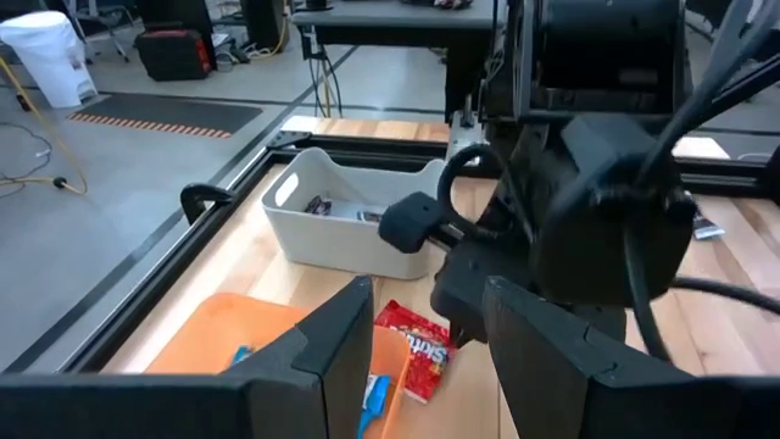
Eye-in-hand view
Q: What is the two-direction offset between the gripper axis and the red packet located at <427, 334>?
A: Shift 0.021 m to the right and 0.174 m down.
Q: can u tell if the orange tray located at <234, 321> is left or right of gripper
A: Confirmed: left.
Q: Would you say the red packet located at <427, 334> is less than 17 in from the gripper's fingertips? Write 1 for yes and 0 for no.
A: 1
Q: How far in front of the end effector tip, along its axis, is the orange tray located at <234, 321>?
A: 0.197 m along the approach axis.
